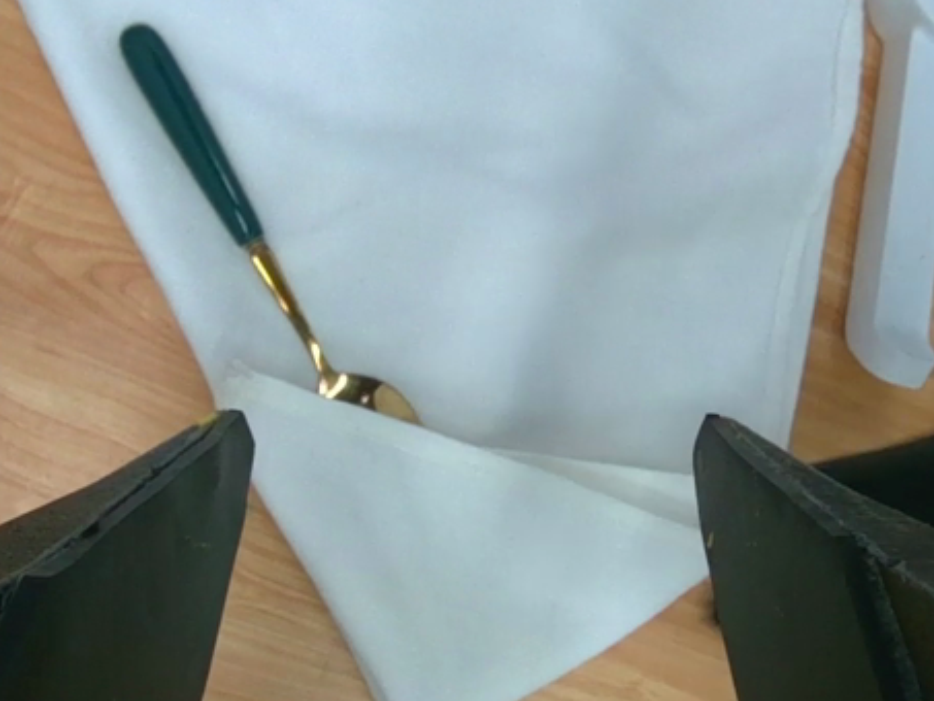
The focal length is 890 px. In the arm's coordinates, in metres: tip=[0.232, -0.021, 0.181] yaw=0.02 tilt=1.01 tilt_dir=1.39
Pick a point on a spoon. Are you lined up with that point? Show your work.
Spoon: pixel (256, 234)
Spot straight below the gripper: (330, 424)
Gap right in the image ≈ -0.026 m
Gap up in the image ≈ 0.067 m
Image right, in the arm's axes = (cos(yaw), sin(yaw)) = (cos(0.02), sin(0.02)) = (1.000, 0.020)
Image up, in the arm's axes = (-sin(yaw), cos(yaw)) = (-0.020, 1.000)
Move = gap right × image right + gap up × image up = -0.026 × (1.000, 0.020) + 0.067 × (-0.020, 1.000) = (-0.027, 0.066) m
Target = tip + move = (0.232, -0.021) + (-0.027, 0.066) = (0.205, 0.045) m
Distance to move = √((-0.027)² + 0.066²) = 0.071 m
Lined up (within 0.02 m)? 0.071 ≥ 0.02, so no
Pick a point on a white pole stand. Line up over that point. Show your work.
White pole stand: pixel (908, 192)
Spot straight below the gripper: (330, 424)
Gap right in the image ≈ 0.250 m
Gap up in the image ≈ 0.103 m
Image right, in the arm's axes = (cos(yaw), sin(yaw)) = (cos(0.02), sin(0.02)) = (1.000, 0.020)
Image up, in the arm's axes = (-sin(yaw), cos(yaw)) = (-0.020, 1.000)
Move = gap right × image right + gap up × image up = 0.250 × (1.000, 0.020) + 0.103 × (-0.020, 1.000) = (0.248, 0.108) m
Target = tip + move = (0.232, -0.021) + (0.248, 0.108) = (0.480, 0.087) m
Distance to move = √(0.248² + 0.108²) = 0.270 m
Lined up already (within 0.02 m)? 0.270 ≥ 0.02, so no
